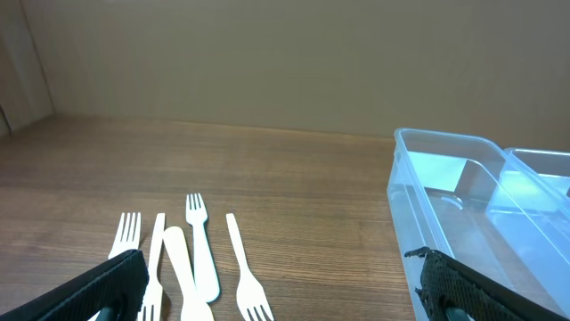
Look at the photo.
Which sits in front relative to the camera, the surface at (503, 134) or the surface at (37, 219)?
the surface at (37, 219)
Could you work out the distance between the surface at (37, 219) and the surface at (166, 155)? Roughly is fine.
0.20 meters
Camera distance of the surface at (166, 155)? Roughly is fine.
0.50 meters
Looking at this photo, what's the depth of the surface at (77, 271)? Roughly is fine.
0.29 meters
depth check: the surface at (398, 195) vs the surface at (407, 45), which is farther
the surface at (407, 45)
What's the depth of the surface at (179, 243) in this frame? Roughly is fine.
0.32 meters
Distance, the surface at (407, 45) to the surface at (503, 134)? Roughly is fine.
0.29 meters
